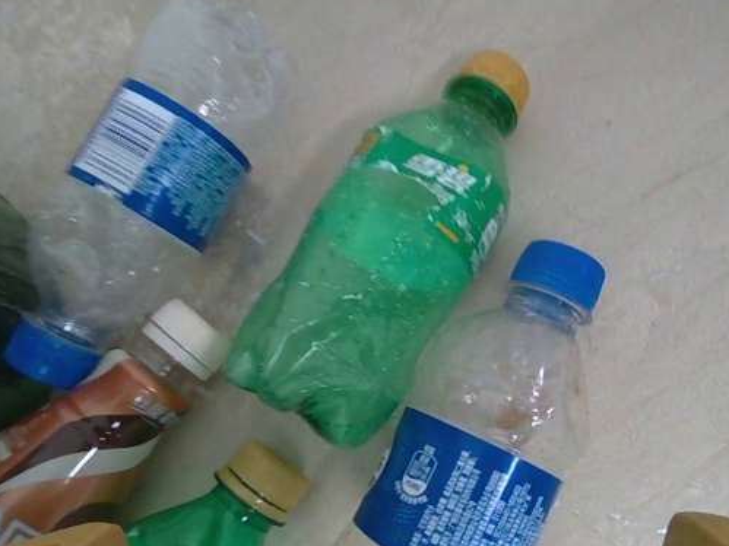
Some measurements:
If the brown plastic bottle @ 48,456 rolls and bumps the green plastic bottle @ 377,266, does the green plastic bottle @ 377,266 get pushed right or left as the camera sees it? right
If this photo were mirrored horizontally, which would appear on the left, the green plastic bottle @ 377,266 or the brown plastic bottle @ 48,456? the green plastic bottle
